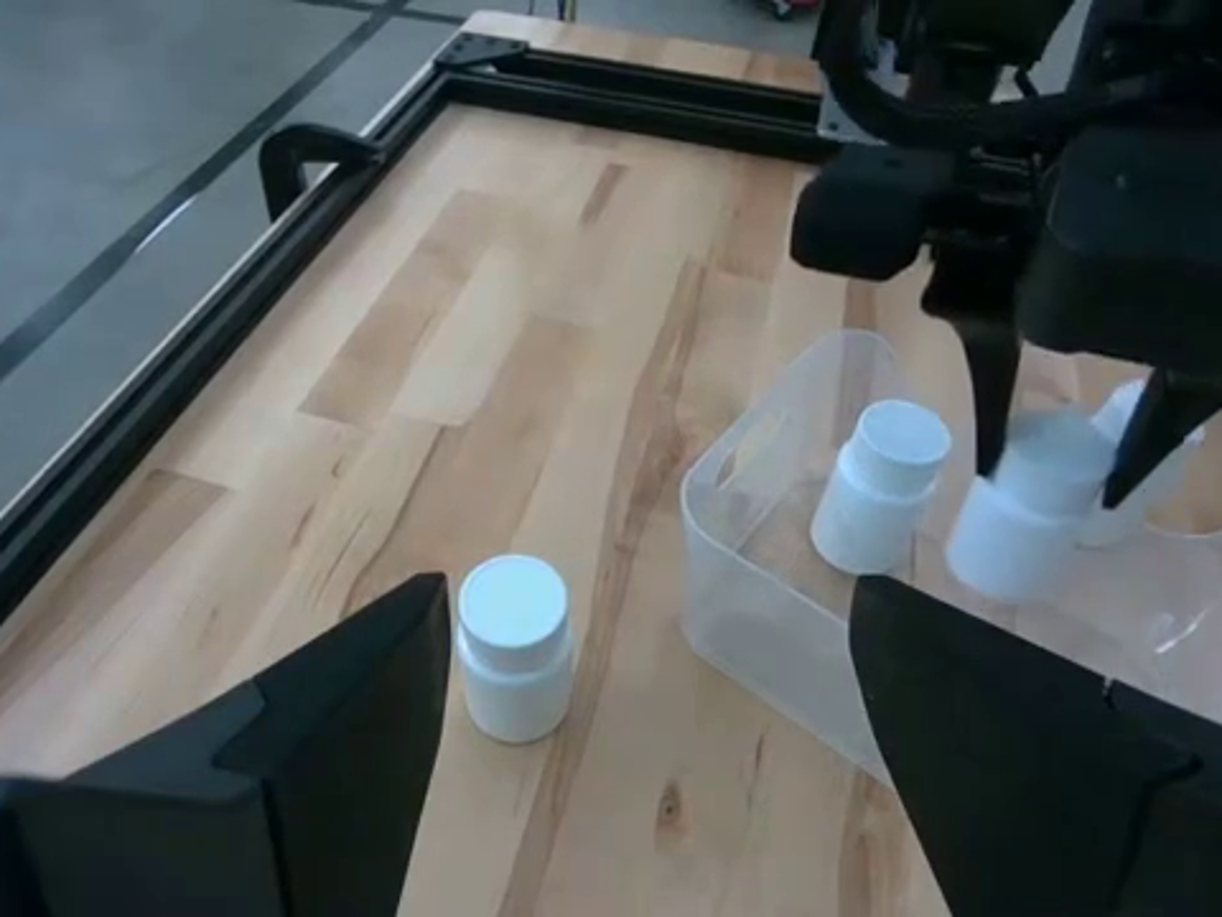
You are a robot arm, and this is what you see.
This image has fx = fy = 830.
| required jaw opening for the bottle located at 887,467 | 3.9cm |
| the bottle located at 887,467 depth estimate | 32.5cm |
